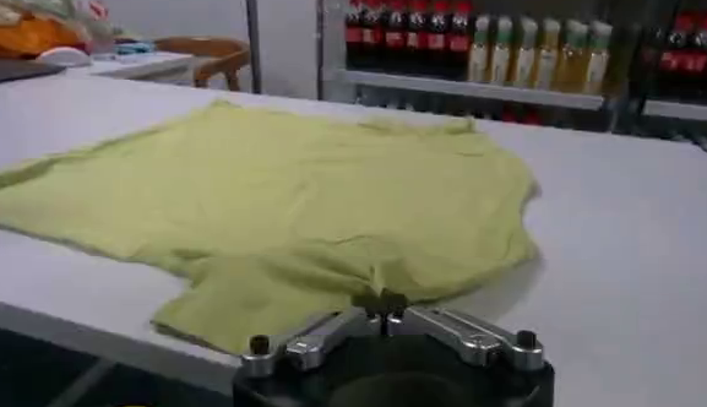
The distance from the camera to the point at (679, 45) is 114.1 cm.
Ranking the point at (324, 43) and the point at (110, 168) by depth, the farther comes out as the point at (324, 43).
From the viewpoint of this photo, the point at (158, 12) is 225.8 cm away.
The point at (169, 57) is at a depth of 120.1 cm.
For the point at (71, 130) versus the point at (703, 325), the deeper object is the point at (71, 130).
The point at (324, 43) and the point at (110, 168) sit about 103.7 cm from each other.
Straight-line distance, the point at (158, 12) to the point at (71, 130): 203.8 cm.
